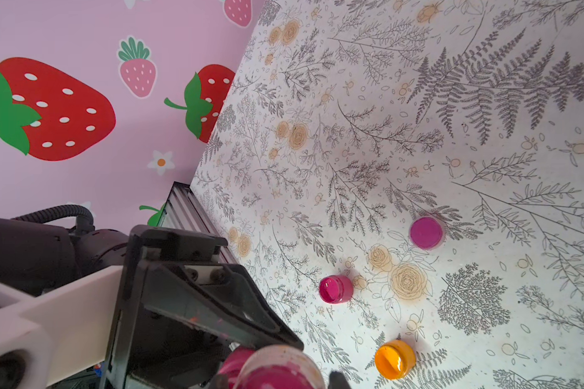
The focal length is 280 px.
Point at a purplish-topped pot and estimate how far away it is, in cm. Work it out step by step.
Position in the image: (426, 233)
Edges: (419, 218), (433, 247)
Size in pixels = √((433 - 419)² + (247 - 218)²) = 32 px
Actual size ≈ 3.2 cm
Distance from the camera = focal length × actual size / size in pixels = 280 × 3.2 / 32 = 28.0 cm
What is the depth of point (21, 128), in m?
0.496
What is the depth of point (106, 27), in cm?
47.9
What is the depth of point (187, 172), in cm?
72.6
